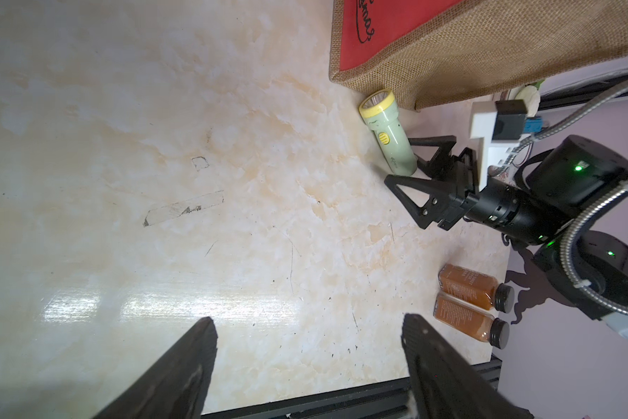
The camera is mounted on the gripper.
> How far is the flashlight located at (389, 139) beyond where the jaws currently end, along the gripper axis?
About 0.258 m.
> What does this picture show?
A black robot arm with a gripper is by a green and yellow flashlight on a shiny marbled surface, with a burlap and red bag and two dark-capped bottles nearby.
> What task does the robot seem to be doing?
Picking up or placing a flashlight
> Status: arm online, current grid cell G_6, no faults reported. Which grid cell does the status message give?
G_6
